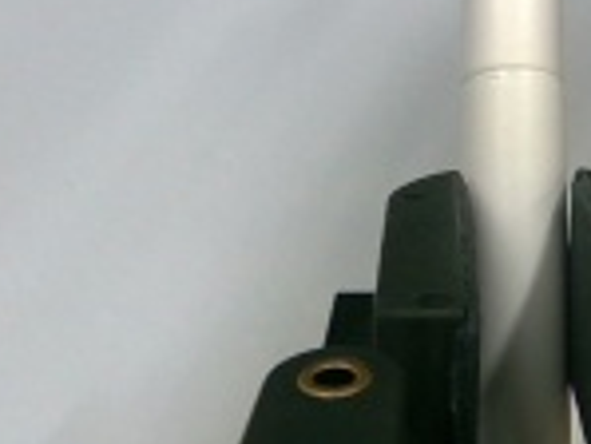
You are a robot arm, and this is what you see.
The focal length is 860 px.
how far away is the surface at (370, 65) from the camera in this shot
Use a full sentence.

Looking through the camera, the surface at (370, 65) is about 33.0 centimetres away.

Please estimate how far the surface at (224, 255) lies from the surface at (561, 438). Use a full sentence.

A straight line from the surface at (224, 255) to the surface at (561, 438) would be 20.6 centimetres long.

Range to the surface at (224, 255)? Use a full sentence.

Seen from the camera, the surface at (224, 255) lies at a depth of 29.0 centimetres.

Quick one: depth of the surface at (561, 438)? Use a full sentence.

Looking through the camera, the surface at (561, 438) is about 9.0 centimetres away.

How far is it from the surface at (374, 410) over to the surface at (370, 65)? Use a full sentence.

The direct distance between the surface at (374, 410) and the surface at (370, 65) works out to 27.3 centimetres.

please estimate depth for the surface at (93, 164)
Use a full sentence.

The z-distance from the camera to the surface at (93, 164) is 32.1 centimetres.

